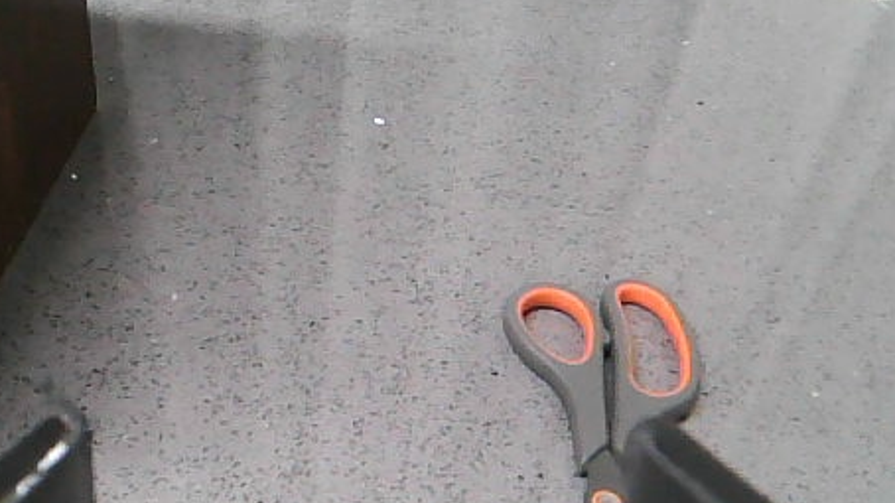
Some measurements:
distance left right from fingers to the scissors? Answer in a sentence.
The left/right gap between the gripper fingers and the scissors measures 8.8 centimetres right.

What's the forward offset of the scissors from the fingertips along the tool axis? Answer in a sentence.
Projected onto the approach axis, the distance from the fingertips to the scissors comes to 22.1 centimetres.

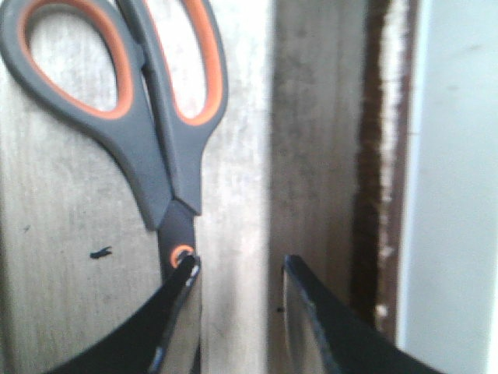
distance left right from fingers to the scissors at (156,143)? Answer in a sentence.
The left/right gap between the gripper fingers and the scissors at (156,143) measures 3.9 centimetres left.

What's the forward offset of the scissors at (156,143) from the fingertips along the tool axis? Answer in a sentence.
Projected onto the approach axis, the distance from the fingertips to the scissors at (156,143) comes to 5.4 centimetres.

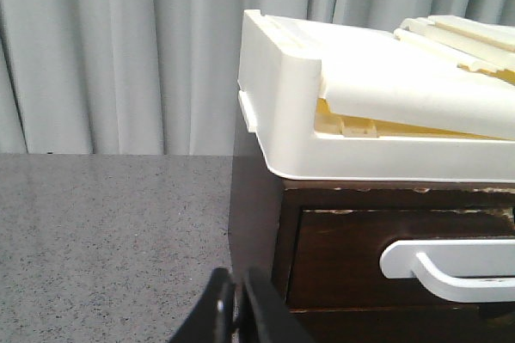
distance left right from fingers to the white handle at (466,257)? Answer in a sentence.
The left/right gap between the gripper fingers and the white handle at (466,257) measures 14.8 centimetres right.

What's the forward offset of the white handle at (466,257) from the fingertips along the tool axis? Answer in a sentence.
Projected onto the approach axis, the distance from the fingertips to the white handle at (466,257) comes to 14.1 centimetres.

